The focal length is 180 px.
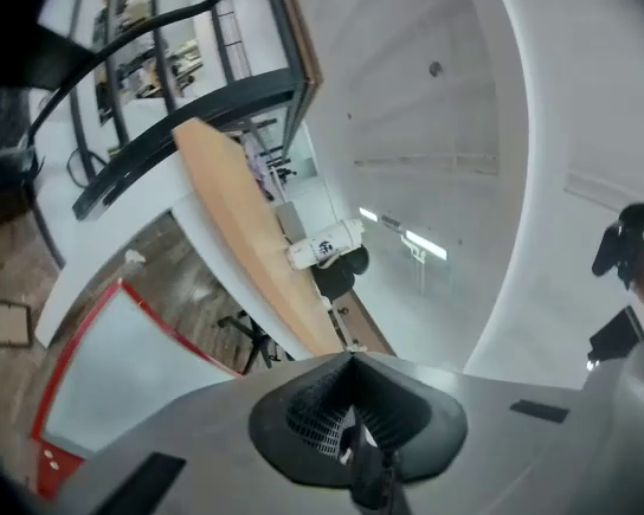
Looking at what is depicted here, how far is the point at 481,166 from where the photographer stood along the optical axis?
5.978 ft

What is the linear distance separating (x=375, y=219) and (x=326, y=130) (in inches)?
137.31

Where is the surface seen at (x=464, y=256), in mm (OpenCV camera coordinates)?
(2644, -40, 2715)

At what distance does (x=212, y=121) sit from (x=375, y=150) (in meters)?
4.997

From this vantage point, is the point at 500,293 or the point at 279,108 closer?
the point at 279,108

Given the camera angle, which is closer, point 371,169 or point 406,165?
point 406,165

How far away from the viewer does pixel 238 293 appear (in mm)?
254

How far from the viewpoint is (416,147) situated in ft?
9.792

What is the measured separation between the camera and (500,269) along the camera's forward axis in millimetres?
1090

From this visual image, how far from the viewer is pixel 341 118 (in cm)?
465.4

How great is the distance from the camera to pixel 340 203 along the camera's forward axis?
20.739 ft

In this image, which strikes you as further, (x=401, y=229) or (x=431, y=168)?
(x=401, y=229)

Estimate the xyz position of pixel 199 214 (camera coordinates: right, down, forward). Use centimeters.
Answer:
(-14.4, -5.0, 19.1)

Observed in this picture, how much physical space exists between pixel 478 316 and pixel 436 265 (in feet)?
7.498

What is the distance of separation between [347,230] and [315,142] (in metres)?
6.337

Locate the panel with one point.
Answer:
[120,366]

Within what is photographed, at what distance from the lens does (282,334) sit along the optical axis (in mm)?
315

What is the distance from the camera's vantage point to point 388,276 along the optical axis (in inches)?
181.25
